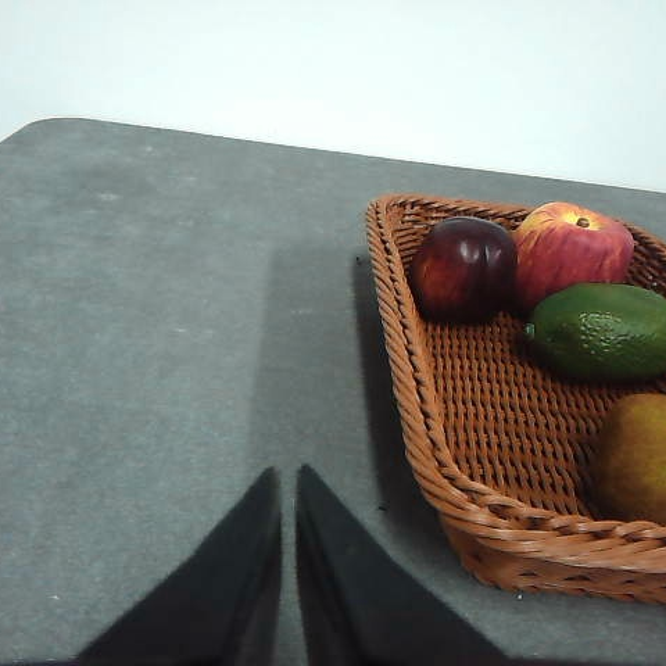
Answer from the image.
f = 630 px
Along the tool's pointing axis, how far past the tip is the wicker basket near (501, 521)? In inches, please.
roughly 2 inches
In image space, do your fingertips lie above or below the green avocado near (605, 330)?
below
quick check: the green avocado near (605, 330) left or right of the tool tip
right
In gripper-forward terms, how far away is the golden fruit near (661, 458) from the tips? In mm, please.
roughly 103 millimetres
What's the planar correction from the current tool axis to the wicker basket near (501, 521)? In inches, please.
3 inches to the right, then 2 inches down
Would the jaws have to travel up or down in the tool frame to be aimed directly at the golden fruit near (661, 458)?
down
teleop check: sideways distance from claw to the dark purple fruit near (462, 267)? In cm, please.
10 centimetres to the right
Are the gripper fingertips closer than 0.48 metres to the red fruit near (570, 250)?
yep
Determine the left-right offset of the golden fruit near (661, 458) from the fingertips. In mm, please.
140 millimetres to the right
